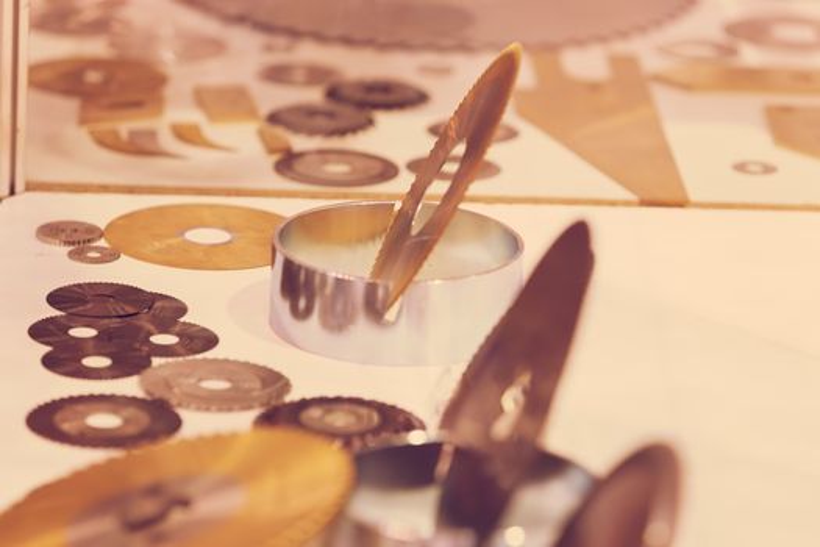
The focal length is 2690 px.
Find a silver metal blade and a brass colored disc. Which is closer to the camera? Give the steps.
Silver metal blade: pixel (514, 388), depth ≈ 102.8 cm
Brass colored disc: pixel (186, 252), depth ≈ 134.5 cm
Compare the depths: 102.8 < 134.5
Answer: silver metal blade
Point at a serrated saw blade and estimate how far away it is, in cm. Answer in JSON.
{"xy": [477, 144], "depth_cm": 116.9}
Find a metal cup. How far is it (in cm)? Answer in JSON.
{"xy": [355, 302], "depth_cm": 120.0}
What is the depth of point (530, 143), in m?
1.569
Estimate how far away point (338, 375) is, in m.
1.205
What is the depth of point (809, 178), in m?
1.529
